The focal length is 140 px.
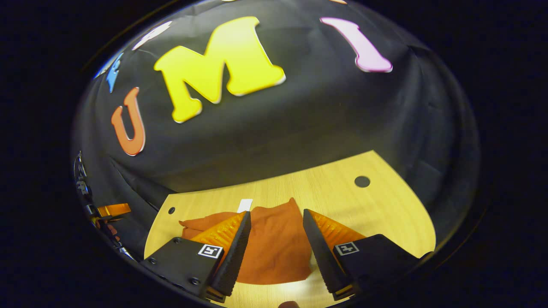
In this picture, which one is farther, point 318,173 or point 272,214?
point 318,173

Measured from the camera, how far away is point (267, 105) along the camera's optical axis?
300 millimetres

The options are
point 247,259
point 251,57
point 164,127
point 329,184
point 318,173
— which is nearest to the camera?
point 251,57

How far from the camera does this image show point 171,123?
0.303 metres

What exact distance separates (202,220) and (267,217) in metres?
0.253

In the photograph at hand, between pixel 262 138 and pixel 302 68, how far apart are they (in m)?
0.229

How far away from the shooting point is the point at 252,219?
1.268ft

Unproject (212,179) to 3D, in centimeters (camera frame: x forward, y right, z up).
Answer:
(44.9, -22.1, -8.7)

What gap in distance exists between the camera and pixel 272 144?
36.8 cm

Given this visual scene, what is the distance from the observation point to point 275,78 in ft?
0.868

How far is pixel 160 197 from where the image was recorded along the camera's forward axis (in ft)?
1.835

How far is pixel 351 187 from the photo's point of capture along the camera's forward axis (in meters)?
0.399

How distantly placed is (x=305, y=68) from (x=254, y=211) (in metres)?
0.488

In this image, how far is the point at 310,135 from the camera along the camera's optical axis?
1.187 ft

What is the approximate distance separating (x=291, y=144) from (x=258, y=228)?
0.295 meters

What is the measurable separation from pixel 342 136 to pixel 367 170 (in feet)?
0.658

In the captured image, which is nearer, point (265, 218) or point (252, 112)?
point (252, 112)

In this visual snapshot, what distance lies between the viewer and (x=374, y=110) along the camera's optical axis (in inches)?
12.79

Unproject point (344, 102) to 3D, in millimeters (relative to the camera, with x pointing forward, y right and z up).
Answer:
(308, 188, 166)

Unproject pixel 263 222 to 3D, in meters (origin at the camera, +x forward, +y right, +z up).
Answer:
(0.369, -0.032, -0.220)

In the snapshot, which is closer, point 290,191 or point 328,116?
point 328,116

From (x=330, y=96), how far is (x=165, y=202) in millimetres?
973

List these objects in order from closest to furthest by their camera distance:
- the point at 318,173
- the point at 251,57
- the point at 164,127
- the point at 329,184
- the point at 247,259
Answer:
the point at 251,57
the point at 247,259
the point at 164,127
the point at 329,184
the point at 318,173
